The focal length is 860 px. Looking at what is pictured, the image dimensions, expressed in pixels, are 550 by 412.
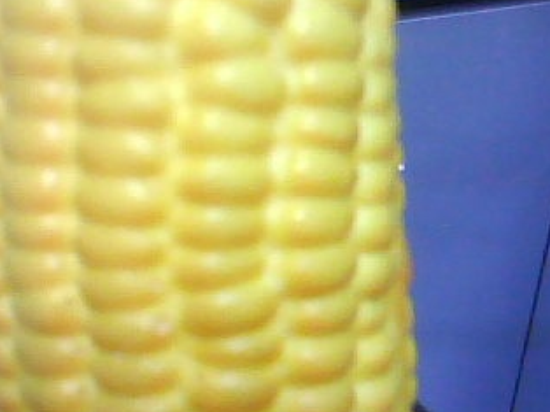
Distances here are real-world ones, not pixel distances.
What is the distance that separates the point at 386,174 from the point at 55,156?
0.033 metres

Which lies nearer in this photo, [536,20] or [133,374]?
[133,374]

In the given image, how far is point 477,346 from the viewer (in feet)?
3.466

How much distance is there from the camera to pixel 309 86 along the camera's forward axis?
79 mm

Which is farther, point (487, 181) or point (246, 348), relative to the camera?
point (487, 181)

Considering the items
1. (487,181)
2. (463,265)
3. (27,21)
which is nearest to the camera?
(27,21)

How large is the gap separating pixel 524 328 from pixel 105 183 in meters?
1.019

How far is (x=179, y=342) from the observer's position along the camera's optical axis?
0.254ft

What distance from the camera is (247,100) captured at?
0.076 m

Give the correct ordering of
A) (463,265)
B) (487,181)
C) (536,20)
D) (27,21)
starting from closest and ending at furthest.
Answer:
(27,21) → (536,20) → (487,181) → (463,265)

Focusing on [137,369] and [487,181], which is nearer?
[137,369]

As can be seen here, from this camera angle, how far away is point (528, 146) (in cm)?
84.9

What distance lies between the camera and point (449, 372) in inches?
42.82

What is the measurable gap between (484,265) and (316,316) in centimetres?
90.5

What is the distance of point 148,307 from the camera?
7.7cm

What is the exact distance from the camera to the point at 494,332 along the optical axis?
3.410 ft

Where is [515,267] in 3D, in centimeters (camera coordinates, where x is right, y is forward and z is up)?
(25.7, 96.3, -6.7)

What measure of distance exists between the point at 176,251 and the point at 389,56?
0.031 m

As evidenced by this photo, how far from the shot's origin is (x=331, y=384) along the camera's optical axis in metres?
0.082

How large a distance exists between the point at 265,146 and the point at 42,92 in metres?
0.020

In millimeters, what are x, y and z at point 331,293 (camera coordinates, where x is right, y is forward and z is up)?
(5, 82, -8)

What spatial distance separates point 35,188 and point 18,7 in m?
0.016

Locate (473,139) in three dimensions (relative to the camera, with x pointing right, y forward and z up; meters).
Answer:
(0.185, 0.838, 0.062)
